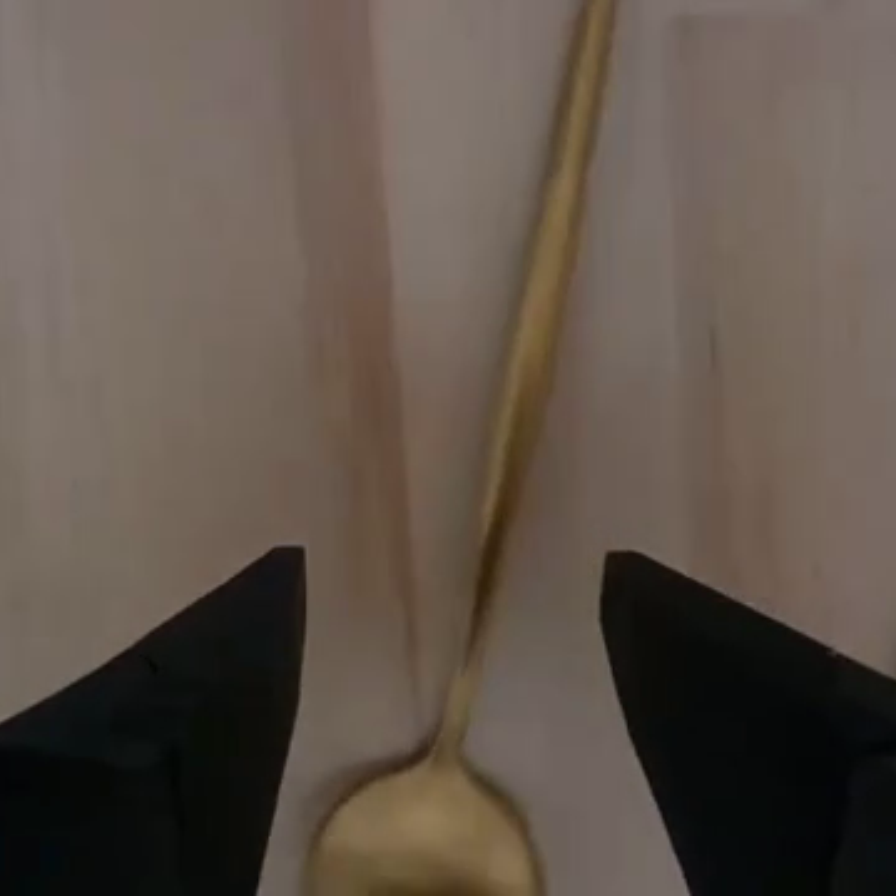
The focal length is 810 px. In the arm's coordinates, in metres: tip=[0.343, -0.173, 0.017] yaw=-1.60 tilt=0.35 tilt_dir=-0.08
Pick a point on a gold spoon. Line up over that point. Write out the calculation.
Gold spoon: at (501, 521)
Where the gripper would land: (456, 576)
Gap right in the picture ≈ 0.007 m
Gap up in the picture ≈ 0.009 m
Picture right, in the arm's axes = (cos(yaw), sin(yaw)) = (cos(-1.60), sin(-1.60)) = (-0.029, -1.000)
Picture up, in the arm's axes = (-sin(yaw), cos(yaw)) = (1.000, -0.029)
Move = gap right × picture right + gap up × picture up = 0.007 × (-0.029, -1.000) + 0.009 × (1.000, -0.029) = (0.009, -0.007) m
Goal = tip + move = (0.343, -0.173) + (0.009, -0.007) = (0.352, -0.180) m
Distance to move = √(0.009² + (-0.007)²) = 0.011 m
Already lined up (within 0.02 m)? 0.011 < 0.02, so yes
